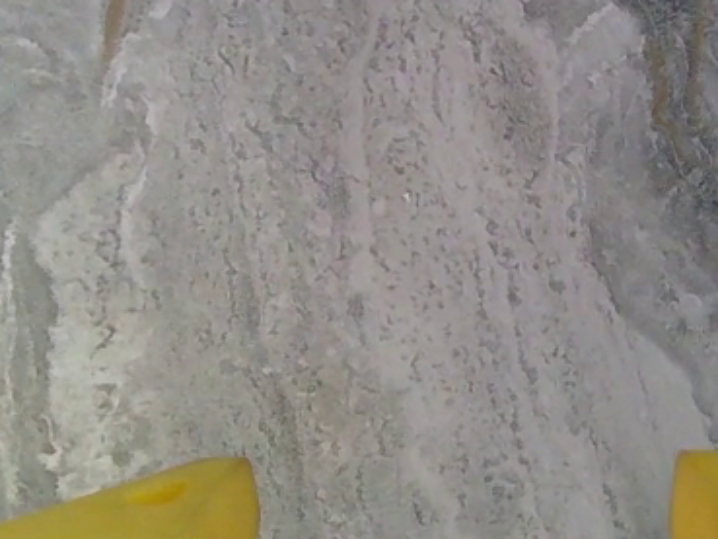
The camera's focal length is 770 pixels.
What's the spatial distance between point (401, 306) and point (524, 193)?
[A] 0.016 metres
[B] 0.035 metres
B
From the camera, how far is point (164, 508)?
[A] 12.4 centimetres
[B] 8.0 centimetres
B
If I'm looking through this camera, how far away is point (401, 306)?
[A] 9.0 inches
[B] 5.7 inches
B
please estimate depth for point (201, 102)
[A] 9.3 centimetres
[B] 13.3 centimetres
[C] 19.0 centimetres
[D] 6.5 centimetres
B
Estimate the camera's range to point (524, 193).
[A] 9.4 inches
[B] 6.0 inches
B
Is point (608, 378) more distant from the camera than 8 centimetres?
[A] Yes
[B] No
A
